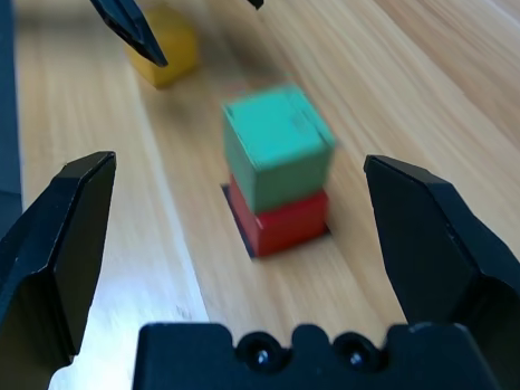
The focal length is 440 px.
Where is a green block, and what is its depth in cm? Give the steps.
Pixel: (280, 142)
Edges: (260, 92), (298, 199)
Size in the image = √((298 − 260)² + (199 − 92)²) = 114 px
Actual size ≈ 5.5 cm
Distance = focal length × actual size / size in the image = 440 × 5.5 / 114 = 21.2 cm
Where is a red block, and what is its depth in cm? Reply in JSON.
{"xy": [295, 222], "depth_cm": 22.6}
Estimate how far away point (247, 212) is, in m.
0.233
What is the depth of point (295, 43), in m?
0.351
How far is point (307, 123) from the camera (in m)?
0.198
